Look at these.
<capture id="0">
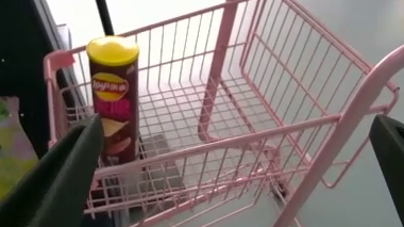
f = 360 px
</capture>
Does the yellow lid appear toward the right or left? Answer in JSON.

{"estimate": "left"}

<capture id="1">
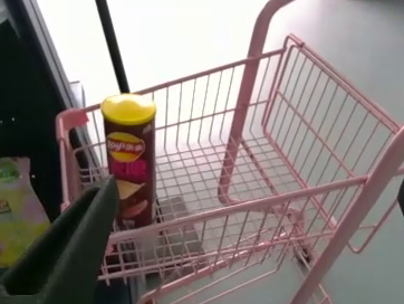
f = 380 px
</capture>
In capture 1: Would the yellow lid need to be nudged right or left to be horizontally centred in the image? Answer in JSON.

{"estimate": "right"}

